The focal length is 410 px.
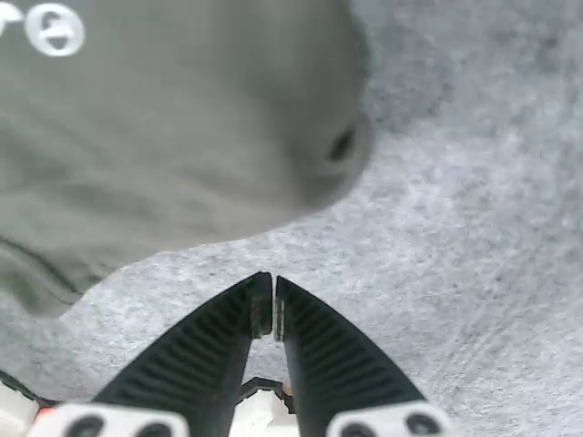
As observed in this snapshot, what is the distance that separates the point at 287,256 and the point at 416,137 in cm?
7.5

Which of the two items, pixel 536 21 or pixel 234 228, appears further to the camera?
pixel 234 228

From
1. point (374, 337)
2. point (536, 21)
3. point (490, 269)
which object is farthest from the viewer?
point (374, 337)

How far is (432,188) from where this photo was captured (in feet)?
0.514

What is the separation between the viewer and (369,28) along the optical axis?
0.119 meters

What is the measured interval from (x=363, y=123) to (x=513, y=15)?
5.1 centimetres

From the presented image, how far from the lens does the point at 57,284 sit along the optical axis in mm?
194

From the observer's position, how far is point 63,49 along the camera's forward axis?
12.1 cm

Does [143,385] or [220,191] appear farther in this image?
[220,191]

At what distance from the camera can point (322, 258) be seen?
0.597 ft

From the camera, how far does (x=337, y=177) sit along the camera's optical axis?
0.153 meters

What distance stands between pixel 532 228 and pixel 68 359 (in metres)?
0.252

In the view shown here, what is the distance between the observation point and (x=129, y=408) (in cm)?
7.7

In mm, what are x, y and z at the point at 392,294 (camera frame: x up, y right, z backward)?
(-36, 44, -198)

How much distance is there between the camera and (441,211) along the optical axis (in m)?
0.164

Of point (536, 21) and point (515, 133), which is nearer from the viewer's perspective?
point (536, 21)

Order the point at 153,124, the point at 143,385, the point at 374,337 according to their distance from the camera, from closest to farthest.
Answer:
1. the point at 143,385
2. the point at 153,124
3. the point at 374,337

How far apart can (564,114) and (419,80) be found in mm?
51

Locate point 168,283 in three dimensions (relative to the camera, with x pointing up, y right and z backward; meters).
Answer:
(-0.031, -0.062, -0.195)

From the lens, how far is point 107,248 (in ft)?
0.586

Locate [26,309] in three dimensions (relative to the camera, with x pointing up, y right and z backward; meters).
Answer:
(-0.046, -0.138, -0.208)

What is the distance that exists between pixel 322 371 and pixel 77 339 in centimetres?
18.7

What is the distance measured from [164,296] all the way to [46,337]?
0.081 m
